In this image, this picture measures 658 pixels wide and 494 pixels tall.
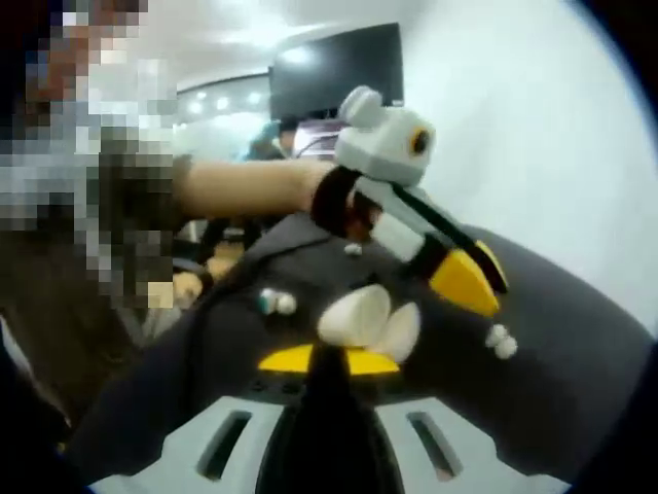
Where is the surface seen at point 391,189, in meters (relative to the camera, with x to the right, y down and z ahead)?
(0.046, -0.045, 0.158)

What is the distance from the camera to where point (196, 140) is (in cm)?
241.7

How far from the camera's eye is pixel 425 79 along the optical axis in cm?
102.6

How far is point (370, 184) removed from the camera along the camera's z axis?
152 mm

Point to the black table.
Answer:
(555, 340)

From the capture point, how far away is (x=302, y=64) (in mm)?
680

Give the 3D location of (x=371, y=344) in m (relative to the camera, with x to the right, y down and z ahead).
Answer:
(0.022, 0.051, 0.107)

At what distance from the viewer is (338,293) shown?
0.197m

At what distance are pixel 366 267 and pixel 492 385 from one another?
196mm

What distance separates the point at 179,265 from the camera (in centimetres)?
51.0

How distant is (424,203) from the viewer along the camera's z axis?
0.170m

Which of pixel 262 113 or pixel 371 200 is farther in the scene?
pixel 262 113

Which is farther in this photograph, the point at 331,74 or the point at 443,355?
the point at 331,74

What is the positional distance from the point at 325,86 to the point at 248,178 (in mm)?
705

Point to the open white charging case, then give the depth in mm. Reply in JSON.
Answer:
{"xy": [368, 318], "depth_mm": 113}

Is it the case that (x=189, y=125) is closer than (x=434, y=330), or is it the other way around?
(x=434, y=330)

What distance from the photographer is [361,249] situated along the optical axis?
1.016ft

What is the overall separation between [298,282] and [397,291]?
98 mm

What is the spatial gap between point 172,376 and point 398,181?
21.5 cm
